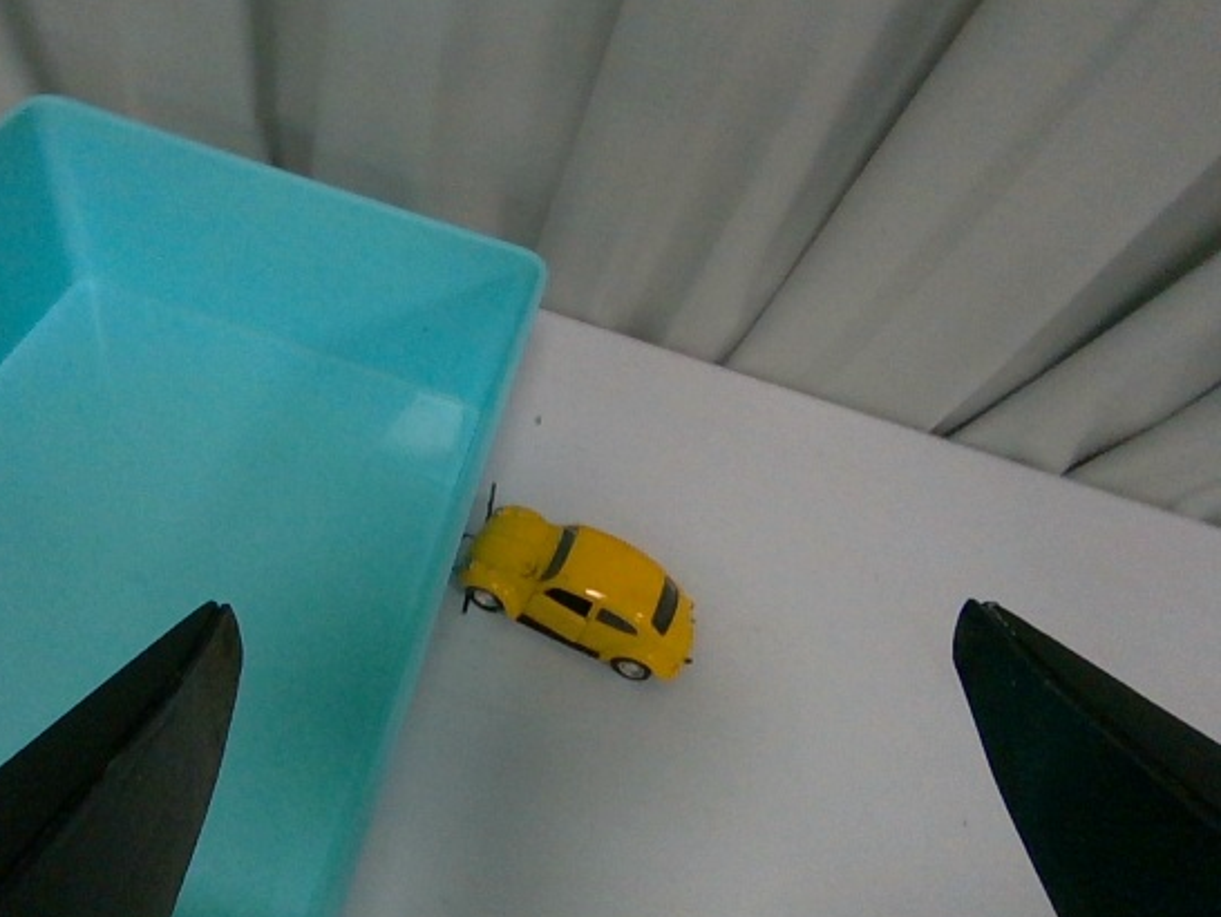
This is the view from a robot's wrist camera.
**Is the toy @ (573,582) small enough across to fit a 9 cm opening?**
yep

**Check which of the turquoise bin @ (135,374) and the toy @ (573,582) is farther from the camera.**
the turquoise bin

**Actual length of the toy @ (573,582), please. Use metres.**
roughly 0.105 m

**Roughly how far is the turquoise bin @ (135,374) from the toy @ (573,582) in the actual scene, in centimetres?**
roughly 23.8 cm

